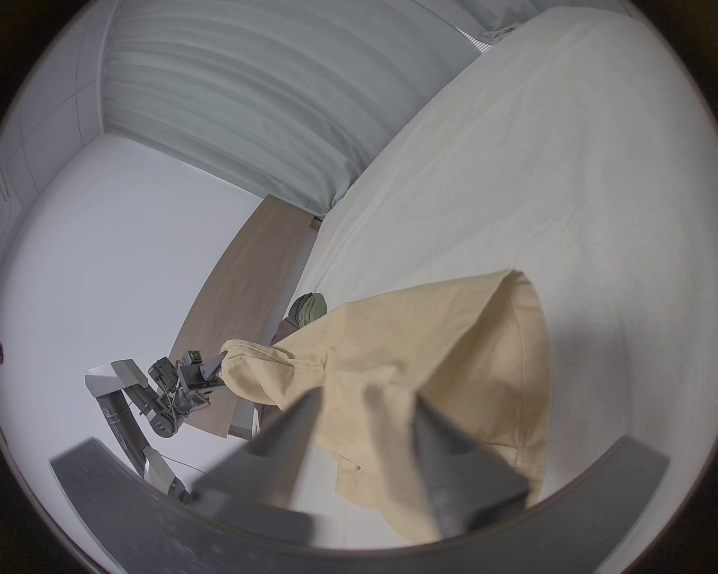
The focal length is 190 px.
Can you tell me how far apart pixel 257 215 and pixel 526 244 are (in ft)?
4.613

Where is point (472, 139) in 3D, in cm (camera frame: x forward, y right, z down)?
(26.5, 20.5, -26.6)

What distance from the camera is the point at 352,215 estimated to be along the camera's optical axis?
0.740m

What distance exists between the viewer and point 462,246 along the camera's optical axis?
0.207m

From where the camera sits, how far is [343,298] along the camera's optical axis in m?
0.446

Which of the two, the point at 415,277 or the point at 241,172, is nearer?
the point at 415,277

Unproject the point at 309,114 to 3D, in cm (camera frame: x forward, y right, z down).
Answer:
(83.6, -27.0, -95.8)

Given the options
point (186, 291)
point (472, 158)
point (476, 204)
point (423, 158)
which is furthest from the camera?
point (186, 291)

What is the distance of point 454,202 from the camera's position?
0.248 m

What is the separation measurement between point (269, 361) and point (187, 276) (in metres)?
1.045

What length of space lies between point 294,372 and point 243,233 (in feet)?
3.720

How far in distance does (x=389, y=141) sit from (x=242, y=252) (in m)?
1.058

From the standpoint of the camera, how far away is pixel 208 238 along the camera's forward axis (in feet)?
3.319

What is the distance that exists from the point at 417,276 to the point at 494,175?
0.172 metres

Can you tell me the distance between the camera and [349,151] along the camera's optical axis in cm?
99.1

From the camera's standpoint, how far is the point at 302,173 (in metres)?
1.144

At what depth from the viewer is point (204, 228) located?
1.018 m

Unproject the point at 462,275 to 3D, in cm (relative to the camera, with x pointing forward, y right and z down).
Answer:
(19.2, 11.1, -1.4)

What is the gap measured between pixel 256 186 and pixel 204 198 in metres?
0.390

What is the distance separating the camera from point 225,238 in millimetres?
1076

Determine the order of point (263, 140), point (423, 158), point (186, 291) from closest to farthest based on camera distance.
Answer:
point (423, 158) < point (186, 291) < point (263, 140)

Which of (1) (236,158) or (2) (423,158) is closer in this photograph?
(2) (423,158)

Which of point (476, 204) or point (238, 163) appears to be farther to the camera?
point (238, 163)
